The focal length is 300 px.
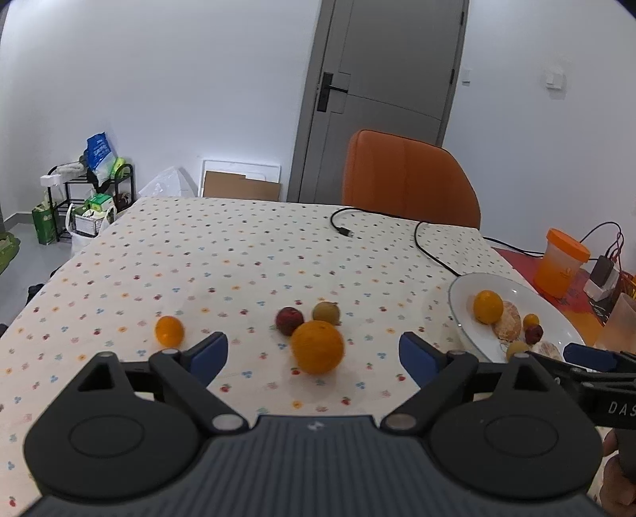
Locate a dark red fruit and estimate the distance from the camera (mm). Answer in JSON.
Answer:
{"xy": [289, 320], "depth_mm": 251}

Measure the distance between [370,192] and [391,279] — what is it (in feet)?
0.977

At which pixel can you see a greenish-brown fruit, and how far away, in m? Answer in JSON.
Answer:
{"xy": [326, 312], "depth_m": 0.264}

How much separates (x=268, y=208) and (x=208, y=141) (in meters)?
1.322

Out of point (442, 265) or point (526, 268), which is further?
point (526, 268)

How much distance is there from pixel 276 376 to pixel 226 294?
11.1cm

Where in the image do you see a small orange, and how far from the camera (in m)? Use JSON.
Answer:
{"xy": [169, 330], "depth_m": 0.209}

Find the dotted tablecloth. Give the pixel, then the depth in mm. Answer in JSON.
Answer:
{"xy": [239, 255], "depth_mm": 356}

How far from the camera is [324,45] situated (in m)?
1.300

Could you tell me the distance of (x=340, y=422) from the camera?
0.059 meters

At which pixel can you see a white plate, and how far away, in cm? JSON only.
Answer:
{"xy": [461, 302], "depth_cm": 30.1}

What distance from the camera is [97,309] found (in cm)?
22.7

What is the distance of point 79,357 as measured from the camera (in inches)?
6.97

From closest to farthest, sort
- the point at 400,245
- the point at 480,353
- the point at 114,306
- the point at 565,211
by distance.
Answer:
1. the point at 480,353
2. the point at 114,306
3. the point at 400,245
4. the point at 565,211

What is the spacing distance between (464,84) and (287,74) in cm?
103.5

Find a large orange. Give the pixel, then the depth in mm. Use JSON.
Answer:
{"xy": [317, 347], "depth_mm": 211}

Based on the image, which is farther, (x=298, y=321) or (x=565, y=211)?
(x=565, y=211)

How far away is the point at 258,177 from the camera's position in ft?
5.433

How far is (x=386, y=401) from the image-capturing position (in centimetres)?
20.8

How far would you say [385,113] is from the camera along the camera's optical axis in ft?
5.031

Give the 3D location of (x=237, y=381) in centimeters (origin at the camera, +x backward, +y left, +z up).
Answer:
(-20.4, 5.9, -8.6)

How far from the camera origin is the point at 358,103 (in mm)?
1496

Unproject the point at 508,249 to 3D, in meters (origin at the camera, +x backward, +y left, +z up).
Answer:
(-0.593, -0.453, 0.039)
